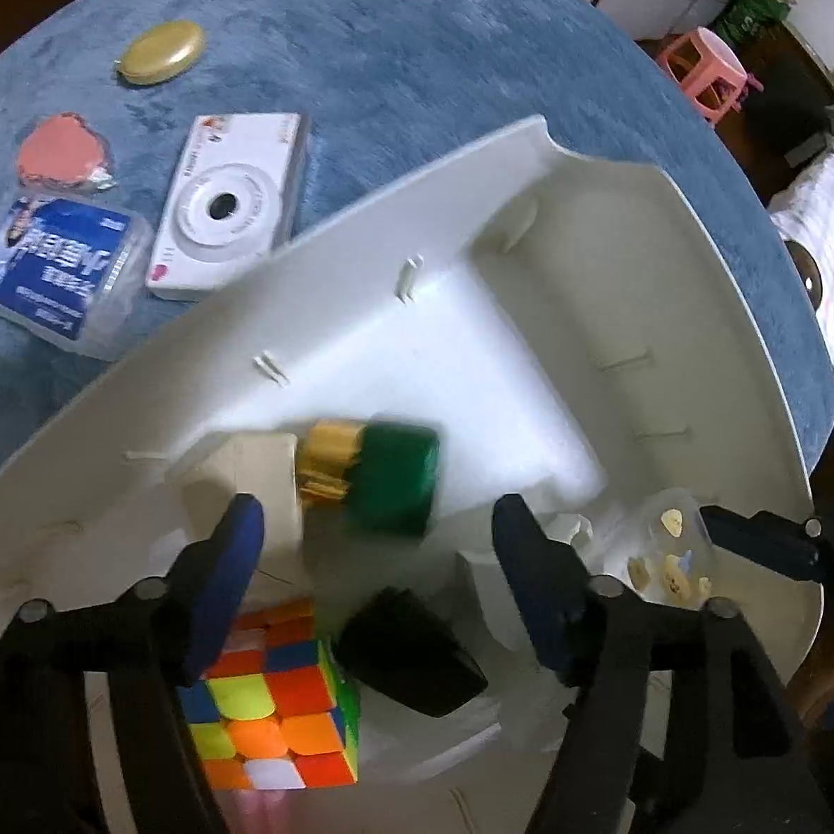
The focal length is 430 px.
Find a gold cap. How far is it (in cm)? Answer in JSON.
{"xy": [331, 446], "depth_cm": 13.9}
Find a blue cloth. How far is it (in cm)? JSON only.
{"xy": [417, 37], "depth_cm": 19.1}
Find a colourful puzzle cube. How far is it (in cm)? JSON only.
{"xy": [273, 715], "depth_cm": 10.3}
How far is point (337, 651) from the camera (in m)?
0.140
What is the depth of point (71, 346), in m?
0.134
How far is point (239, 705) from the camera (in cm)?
10.1
